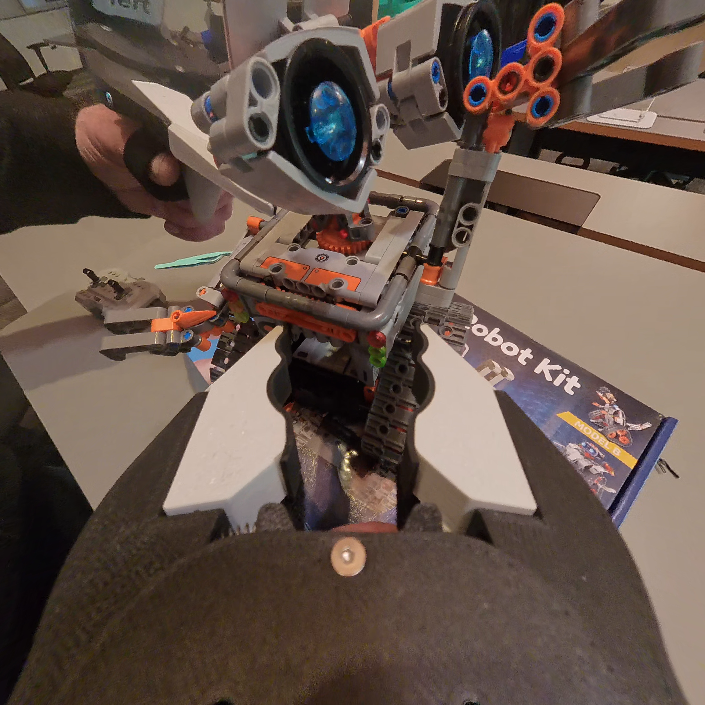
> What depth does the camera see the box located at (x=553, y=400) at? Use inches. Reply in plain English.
From where the picture was taken, the box located at (x=553, y=400) is about 8.3 in away.
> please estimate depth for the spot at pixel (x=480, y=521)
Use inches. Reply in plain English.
The range from the camera to the spot at pixel (x=480, y=521) is 2.4 in.
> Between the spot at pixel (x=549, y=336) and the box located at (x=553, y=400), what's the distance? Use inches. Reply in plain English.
Taking depth into account, the spot at pixel (x=549, y=336) and the box located at (x=553, y=400) are 5.0 in apart.
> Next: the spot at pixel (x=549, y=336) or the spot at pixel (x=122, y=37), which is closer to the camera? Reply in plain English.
Depth-wise, of the spot at pixel (x=549, y=336) and the spot at pixel (x=122, y=37), the nearer is the spot at pixel (x=122, y=37).
